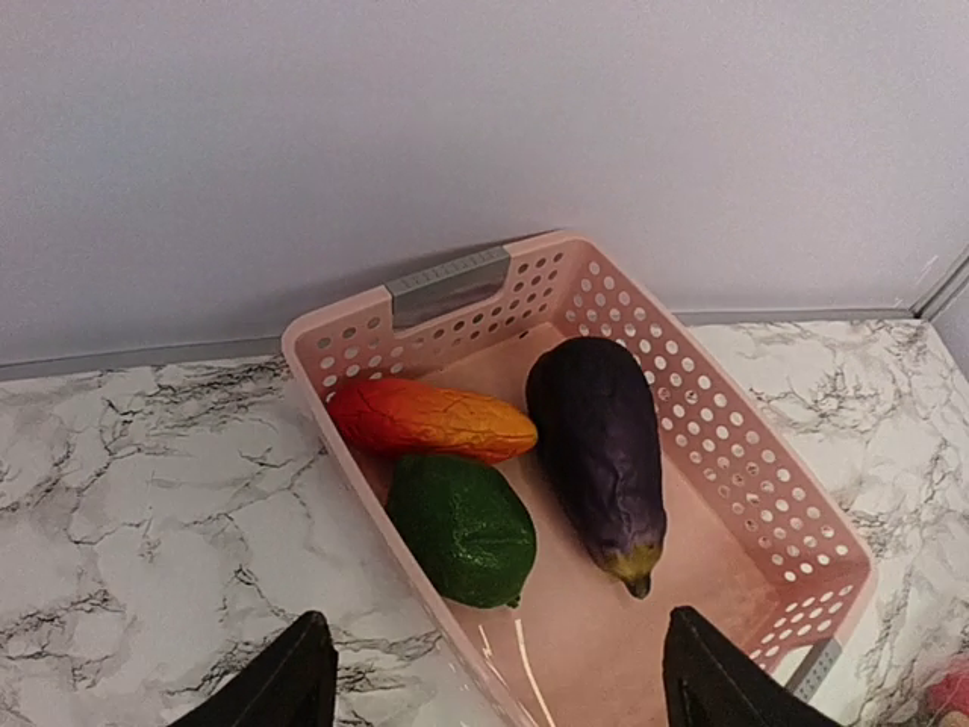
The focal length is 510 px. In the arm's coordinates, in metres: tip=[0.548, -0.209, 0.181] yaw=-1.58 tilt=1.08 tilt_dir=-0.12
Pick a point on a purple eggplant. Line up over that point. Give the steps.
Purple eggplant: pixel (598, 439)
Going straight down, the gripper lands at: (432, 676)
Offset right in the picture ≈ 0.077 m
Offset up in the picture ≈ 0.115 m
Picture right, in the arm's axes = (cos(yaw), sin(yaw)) = (cos(-1.58), sin(-1.58)) = (-0.009, -1.000)
Picture up, in the arm's axes = (-sin(yaw), cos(yaw)) = (1.000, -0.009)
Move = offset right × picture right + offset up × picture up = 0.077 × (-0.009, -1.000) + 0.115 × (1.000, -0.009) = (0.114, -0.078) m
Goal = tip + move = (0.548, -0.209) + (0.114, -0.078) = (0.662, -0.287) m
Length of the move = √(0.114² + (-0.078)²) = 0.138 m
Already lined up (within 0.02 m)? 0.138 ≥ 0.02, so no
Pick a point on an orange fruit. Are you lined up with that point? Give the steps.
Orange fruit: pixel (429, 420)
Going straight down, the gripper lands at: (432, 676)
Offset right in the picture ≈ -0.010 m
Offset up in the picture ≈ 0.121 m
Picture right, in the arm's axes = (cos(yaw), sin(yaw)) = (cos(-1.58), sin(-1.58)) = (-0.009, -1.000)
Picture up, in the arm's axes = (-sin(yaw), cos(yaw)) = (1.000, -0.009)
Move = offset right × picture right + offset up × picture up = -0.010 × (-0.009, -1.000) + 0.121 × (1.000, -0.009) = (0.121, 0.009) m
Goal = tip + move = (0.548, -0.209) + (0.121, 0.009) = (0.669, -0.200) m
Length of the move = √(0.121² + 0.009²) = 0.121 m
Lined up (within 0.02 m)? 0.121 ≥ 0.02, so no
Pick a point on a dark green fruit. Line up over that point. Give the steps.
Dark green fruit: pixel (461, 527)
Going straight down, the gripper lands at: (432, 676)
Offset right in the picture ≈ 0.006 m
Offset up in the picture ≈ 0.064 m
Picture right, in the arm's axes = (cos(yaw), sin(yaw)) = (cos(-1.58), sin(-1.58)) = (-0.009, -1.000)
Picture up, in the arm's axes = (-sin(yaw), cos(yaw)) = (1.000, -0.009)
Move = offset right × picture right + offset up × picture up = 0.006 × (-0.009, -1.000) + 0.064 × (1.000, -0.009) = (0.064, -0.007) m
Goal = tip + move = (0.548, -0.209) + (0.064, -0.007) = (0.612, -0.216) m
Length of the move = √(0.064² + (-0.007)²) = 0.064 m
Already lined up (within 0.02 m)? 0.064 ≥ 0.02, so no
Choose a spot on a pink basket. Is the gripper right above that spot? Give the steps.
Pink basket: pixel (765, 500)
Going straight down, the gripper lands at: (432, 676)
Offset right in the picture ≈ 0.194 m
Offset up in the picture ≈ 0.089 m
Picture right, in the arm's axes = (cos(yaw), sin(yaw)) = (cos(-1.58), sin(-1.58)) = (-0.009, -1.000)
Picture up, in the arm's axes = (-sin(yaw), cos(yaw)) = (1.000, -0.009)
Move = offset right × picture right + offset up × picture up = 0.194 × (-0.009, -1.000) + 0.089 × (1.000, -0.009) = (0.087, -0.195) m
Goal = tip + move = (0.548, -0.209) + (0.087, -0.195) = (0.635, -0.404) m
Length of the move = √(0.087² + (-0.195)²) = 0.214 m
Lined up (within 0.02 m)? 0.214 ≥ 0.02, so no
